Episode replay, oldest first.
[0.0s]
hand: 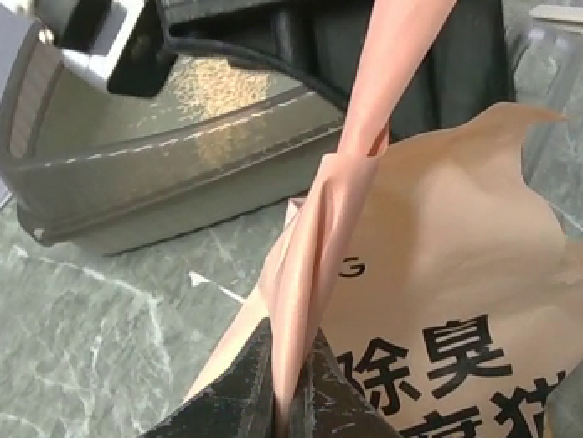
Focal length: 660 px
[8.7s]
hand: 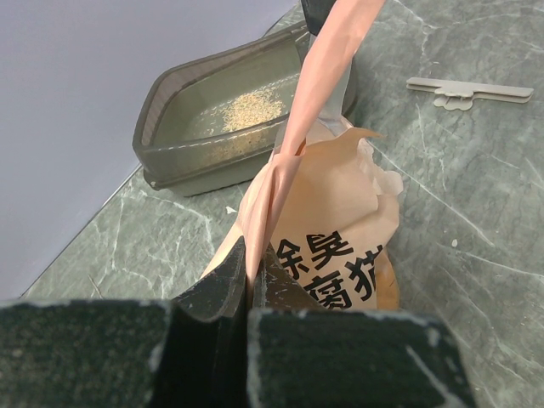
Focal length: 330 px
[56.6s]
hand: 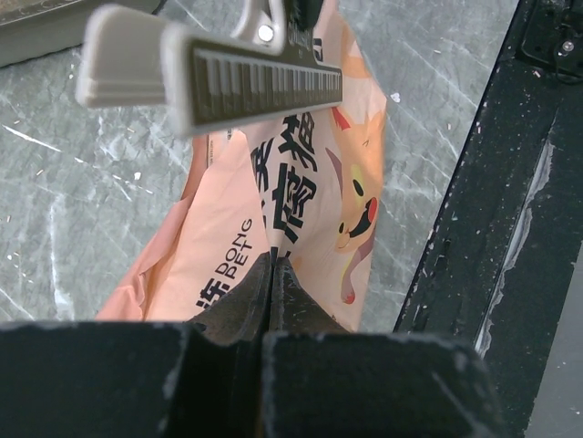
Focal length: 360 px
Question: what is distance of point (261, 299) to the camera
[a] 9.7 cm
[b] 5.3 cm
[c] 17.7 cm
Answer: [a] 9.7 cm

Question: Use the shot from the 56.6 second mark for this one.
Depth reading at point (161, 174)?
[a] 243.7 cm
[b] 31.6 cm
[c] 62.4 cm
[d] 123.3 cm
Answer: [b] 31.6 cm

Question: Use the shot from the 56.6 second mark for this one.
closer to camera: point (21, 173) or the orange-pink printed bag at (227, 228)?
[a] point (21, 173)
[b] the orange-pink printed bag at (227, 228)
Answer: [b] the orange-pink printed bag at (227, 228)

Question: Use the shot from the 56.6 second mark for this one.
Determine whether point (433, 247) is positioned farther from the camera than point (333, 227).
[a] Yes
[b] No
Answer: [a] Yes

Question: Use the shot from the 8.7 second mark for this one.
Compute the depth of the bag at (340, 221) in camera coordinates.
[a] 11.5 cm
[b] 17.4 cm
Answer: [b] 17.4 cm

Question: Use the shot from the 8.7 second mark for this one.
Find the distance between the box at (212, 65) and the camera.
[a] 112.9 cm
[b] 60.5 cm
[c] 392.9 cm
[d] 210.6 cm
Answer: [b] 60.5 cm

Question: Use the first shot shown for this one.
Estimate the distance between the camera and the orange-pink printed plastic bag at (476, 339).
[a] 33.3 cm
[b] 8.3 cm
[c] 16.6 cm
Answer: [c] 16.6 cm

